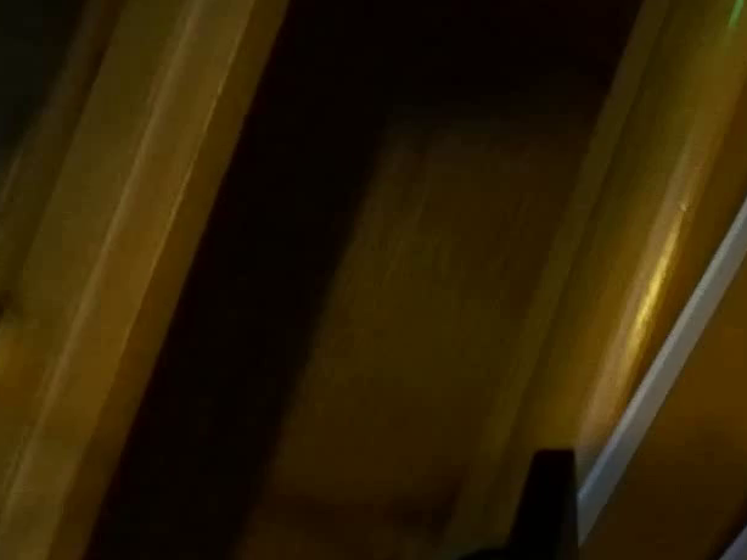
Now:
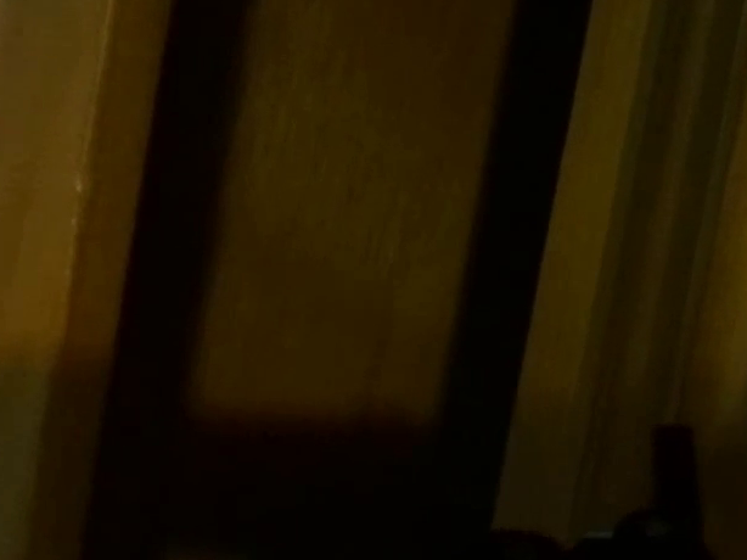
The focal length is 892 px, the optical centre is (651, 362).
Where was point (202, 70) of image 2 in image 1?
[283, 334]
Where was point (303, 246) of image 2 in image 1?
[345, 457]
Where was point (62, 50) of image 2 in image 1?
[67, 426]
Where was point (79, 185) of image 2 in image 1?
[54, 507]
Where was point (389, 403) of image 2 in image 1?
out of view
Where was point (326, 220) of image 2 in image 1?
[368, 438]
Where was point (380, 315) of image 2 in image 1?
[406, 511]
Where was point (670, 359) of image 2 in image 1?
out of view
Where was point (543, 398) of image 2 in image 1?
out of view
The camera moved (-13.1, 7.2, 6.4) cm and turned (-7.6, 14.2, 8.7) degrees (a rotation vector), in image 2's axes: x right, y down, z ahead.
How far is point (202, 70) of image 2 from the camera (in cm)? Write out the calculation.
Match in image 1: (283, 334)
Lens distortion: small
Corrected for the turn = (283, 334) rotated by (7.6, -14.2, -8.7) degrees = (-27, 285)
Parallax in x = -27 - 202 = -229 px
Pixels from centre = -27 - 651 = -678 px
Depth = (focal length · move right - pixels from centre · move ahead) / parallax = (892 · (-13.1) - (-678) · 6.4) / (-229) = (-11685.2 - (-4339.2)) / (-229) = -7346 / (-229) = 32.1 cm
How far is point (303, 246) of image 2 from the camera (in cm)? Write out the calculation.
Match in image 1: (345, 457)
Lens distortion: small
Corrected for the turn = (345, 457) rotated by (7.6, -14.2, -8.7) degrees = (86, 411)
Parallax in x = 86 - 303 = -217 px
Pixels from centre = 86 - 651 = -565 px
Depth = (focal length · move right - pixels from centre · move ahead) / parallax = (892 · (-13.1) - (-565) · 6.4) / (-217) = (-11685.2 - (-3616)) / (-217) = -8069.2 / (-217) = 37.2 cm
